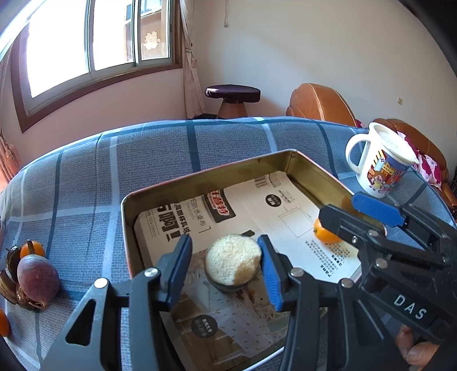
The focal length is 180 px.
width of the dark rind?
A: 3.5 cm B: 5.4 cm
-> A
Tell me how far into the scene the blue checked tablecloth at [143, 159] sits, measured from the camera.
A: 28.2 cm B: 19.4 cm
-> B
Compare the depth of the shallow gold-coloured metal tin and the dark rind; which is closer to the camera?
A: the dark rind B: the shallow gold-coloured metal tin
-> A
Depth reading at the printed paper sheet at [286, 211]?
A: 8.6 cm B: 18.3 cm
-> B
